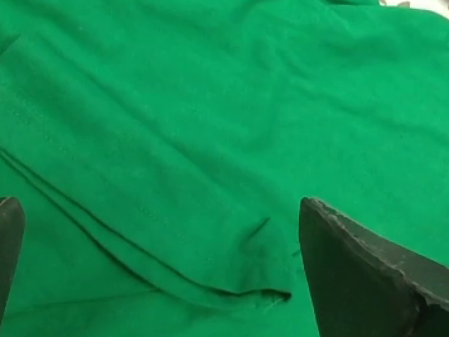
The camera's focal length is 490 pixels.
> If the image were flipped top to bottom before planning, on which side, right or left, would the green cloth at x=111, y=53 appear?
left
> To retreat from the green cloth at x=111, y=53, should a gripper at the image's centre head right or left in the picture?
right
